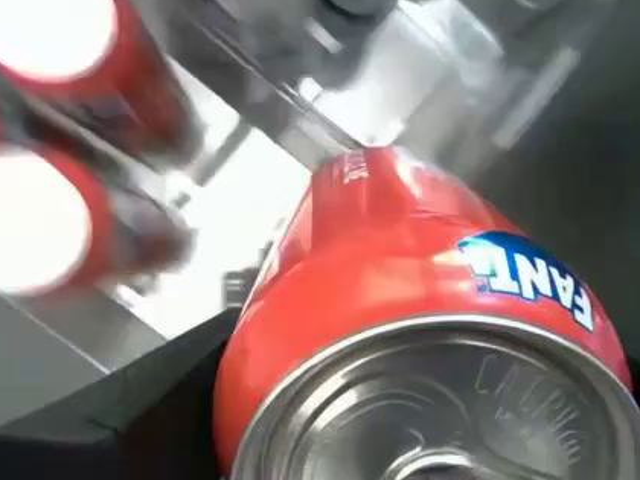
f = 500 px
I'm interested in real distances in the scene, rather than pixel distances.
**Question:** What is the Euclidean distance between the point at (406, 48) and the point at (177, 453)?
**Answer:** About 33.0 cm

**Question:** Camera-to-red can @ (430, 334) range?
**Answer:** About 6.1 cm

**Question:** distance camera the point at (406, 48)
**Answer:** About 34.6 cm

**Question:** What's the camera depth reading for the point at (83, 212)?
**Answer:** About 20.6 cm

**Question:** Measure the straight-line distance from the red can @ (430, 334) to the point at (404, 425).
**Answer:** About 1.4 cm

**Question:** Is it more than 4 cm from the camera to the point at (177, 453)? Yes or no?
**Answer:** Yes

